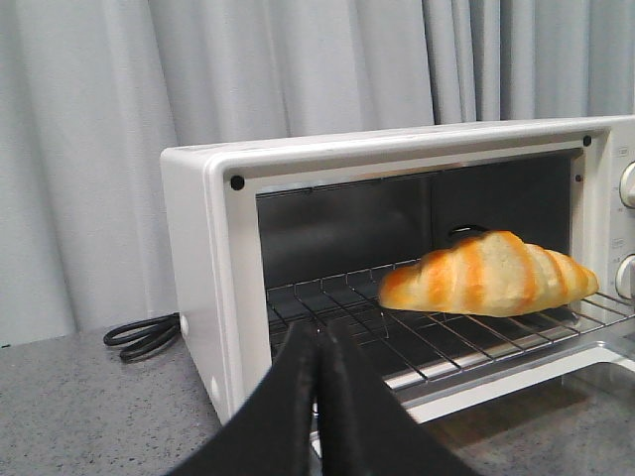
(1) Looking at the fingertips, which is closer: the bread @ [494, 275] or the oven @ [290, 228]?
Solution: the bread
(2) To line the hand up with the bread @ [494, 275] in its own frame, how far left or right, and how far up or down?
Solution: 0.119 m to the right; 0.076 m down
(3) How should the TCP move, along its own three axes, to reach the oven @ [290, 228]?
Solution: 0.025 m to the left; 0.129 m down; 0.407 m forward
